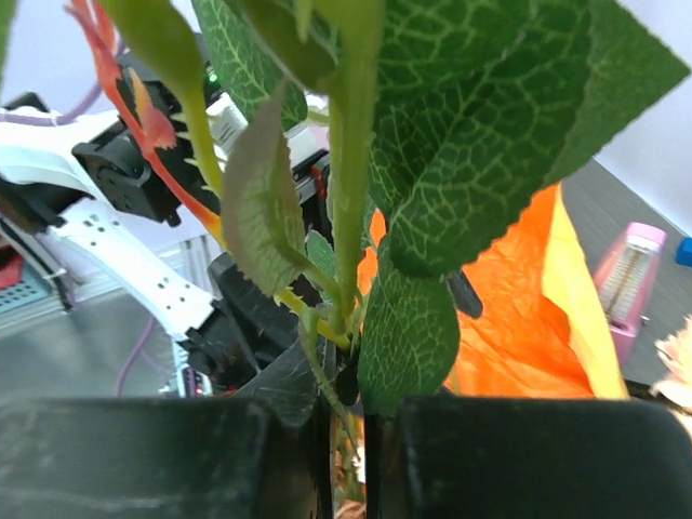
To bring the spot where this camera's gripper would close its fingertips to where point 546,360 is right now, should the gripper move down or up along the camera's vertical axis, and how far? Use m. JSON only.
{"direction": "down", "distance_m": 0.124}

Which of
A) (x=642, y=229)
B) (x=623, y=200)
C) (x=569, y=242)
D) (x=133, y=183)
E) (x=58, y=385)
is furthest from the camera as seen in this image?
(x=623, y=200)

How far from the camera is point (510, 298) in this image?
72.6 cm

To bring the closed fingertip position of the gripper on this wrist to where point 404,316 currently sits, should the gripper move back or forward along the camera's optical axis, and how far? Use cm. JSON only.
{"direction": "back", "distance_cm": 6.5}

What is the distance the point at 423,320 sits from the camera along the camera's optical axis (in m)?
0.083

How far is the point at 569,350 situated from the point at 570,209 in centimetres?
31.3

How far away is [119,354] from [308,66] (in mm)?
803

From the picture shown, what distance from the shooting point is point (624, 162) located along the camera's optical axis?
0.862 meters

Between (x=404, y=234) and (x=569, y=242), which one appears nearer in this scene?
(x=404, y=234)

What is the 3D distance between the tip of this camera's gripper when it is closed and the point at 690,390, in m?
0.132

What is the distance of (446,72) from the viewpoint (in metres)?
0.064

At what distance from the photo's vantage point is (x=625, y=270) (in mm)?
550

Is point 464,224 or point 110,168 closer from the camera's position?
point 464,224

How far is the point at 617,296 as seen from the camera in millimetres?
576

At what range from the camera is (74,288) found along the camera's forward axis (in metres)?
0.853

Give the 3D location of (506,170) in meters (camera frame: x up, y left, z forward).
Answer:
(0.013, -0.024, 0.068)

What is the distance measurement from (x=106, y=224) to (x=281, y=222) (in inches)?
20.97

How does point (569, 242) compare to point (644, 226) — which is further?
point (569, 242)

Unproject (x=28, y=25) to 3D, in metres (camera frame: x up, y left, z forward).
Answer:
(0.286, 0.387, 0.580)

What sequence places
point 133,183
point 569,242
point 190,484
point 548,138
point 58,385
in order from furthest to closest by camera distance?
point 58,385 > point 569,242 > point 133,183 > point 548,138 > point 190,484

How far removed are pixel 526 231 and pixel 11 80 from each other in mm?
778

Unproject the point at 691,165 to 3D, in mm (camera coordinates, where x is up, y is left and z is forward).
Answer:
(151, -559, 731)

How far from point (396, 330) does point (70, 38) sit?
70.6 cm

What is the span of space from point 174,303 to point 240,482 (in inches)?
22.77

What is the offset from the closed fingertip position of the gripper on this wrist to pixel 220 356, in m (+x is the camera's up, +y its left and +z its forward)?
(-0.104, 0.160, 0.443)

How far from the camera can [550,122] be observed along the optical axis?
63 mm

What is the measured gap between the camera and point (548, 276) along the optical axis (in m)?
0.567
